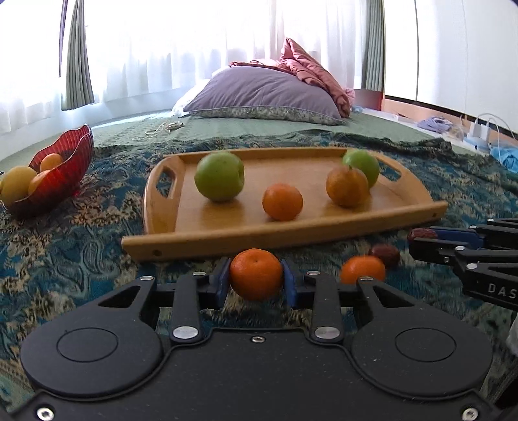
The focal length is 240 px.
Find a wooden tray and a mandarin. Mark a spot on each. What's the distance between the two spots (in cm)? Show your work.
Wooden tray: at (226, 236), depth ≈ 19.7 cm
Mandarin: at (255, 273), depth ≈ 12.3 cm
Difference in the image plane ≈ 2.6 cm
Depth difference = 19.7 - 12.3 = 7.4 cm
Distance = √(difference in the image plane² + depth difference²) = √(2.6² + 7.4²) = 7.8 cm
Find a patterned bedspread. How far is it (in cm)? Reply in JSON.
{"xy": [81, 259], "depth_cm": 19.0}
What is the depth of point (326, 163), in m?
0.417
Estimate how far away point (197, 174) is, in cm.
25.9
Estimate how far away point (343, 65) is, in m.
1.541
